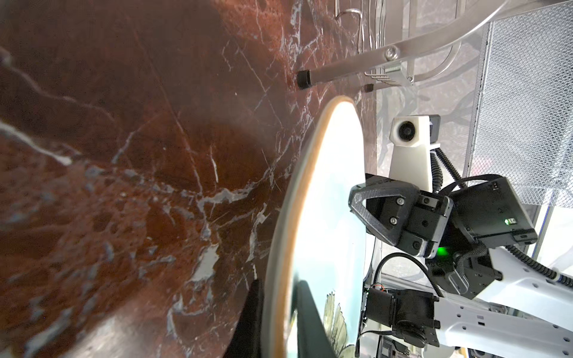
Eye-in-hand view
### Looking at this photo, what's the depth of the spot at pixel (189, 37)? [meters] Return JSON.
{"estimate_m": 0.103}

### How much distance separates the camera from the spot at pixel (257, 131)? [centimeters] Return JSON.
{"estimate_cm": 15.0}

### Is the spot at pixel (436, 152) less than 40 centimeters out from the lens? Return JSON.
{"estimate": true}

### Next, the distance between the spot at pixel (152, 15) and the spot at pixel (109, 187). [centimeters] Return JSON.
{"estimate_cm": 7.2}

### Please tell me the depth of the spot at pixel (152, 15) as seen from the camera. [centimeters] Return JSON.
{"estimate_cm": 8.8}

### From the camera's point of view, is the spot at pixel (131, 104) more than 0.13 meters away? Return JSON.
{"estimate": false}

